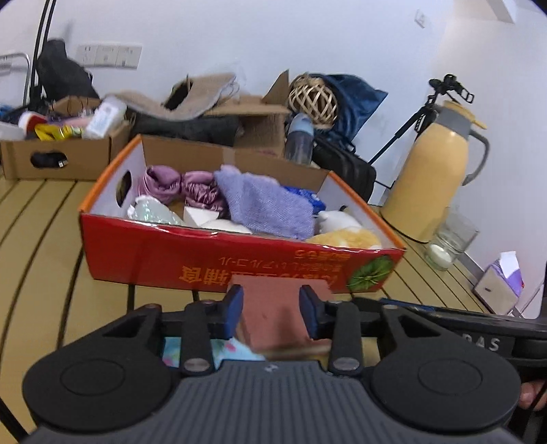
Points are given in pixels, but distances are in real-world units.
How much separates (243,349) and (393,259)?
0.639ft

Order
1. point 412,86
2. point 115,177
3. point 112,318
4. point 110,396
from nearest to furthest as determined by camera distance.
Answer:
point 110,396, point 112,318, point 115,177, point 412,86

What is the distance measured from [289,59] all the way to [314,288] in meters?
0.93

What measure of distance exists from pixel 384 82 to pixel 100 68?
121.7 centimetres

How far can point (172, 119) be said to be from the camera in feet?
1.40

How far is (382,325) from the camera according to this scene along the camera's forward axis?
8.5cm

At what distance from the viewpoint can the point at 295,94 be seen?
0.83 metres

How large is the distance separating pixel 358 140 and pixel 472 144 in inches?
30.71

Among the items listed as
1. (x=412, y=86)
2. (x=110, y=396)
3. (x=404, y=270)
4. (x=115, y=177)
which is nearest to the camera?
(x=110, y=396)

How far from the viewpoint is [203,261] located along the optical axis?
199mm

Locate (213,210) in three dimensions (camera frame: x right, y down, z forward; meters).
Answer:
(-0.071, -0.021, 0.303)

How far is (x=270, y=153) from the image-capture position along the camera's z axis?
605 mm

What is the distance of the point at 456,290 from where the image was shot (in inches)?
14.51

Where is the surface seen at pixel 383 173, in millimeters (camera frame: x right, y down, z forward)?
(617, -303, 1300)

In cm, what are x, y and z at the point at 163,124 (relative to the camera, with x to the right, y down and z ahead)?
(-20.2, -19.3, 41.5)

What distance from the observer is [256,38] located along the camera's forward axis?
0.75 meters

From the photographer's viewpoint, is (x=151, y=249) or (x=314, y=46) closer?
(x=151, y=249)

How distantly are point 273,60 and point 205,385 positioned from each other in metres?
1.02

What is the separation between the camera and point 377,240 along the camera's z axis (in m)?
0.29

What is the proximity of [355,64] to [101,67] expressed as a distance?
3.368ft

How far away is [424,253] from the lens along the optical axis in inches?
17.75

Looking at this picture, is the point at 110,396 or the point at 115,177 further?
the point at 115,177

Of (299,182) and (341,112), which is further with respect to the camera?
(341,112)
